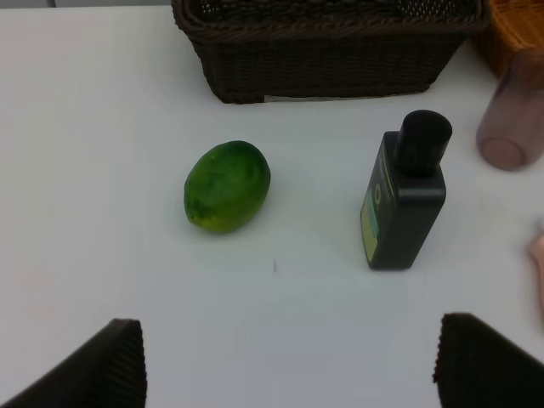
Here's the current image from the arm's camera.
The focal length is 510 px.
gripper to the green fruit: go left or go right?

left

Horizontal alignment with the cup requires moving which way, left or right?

right

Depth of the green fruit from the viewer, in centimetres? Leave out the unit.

39.2

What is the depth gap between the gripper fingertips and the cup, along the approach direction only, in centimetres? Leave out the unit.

34.7

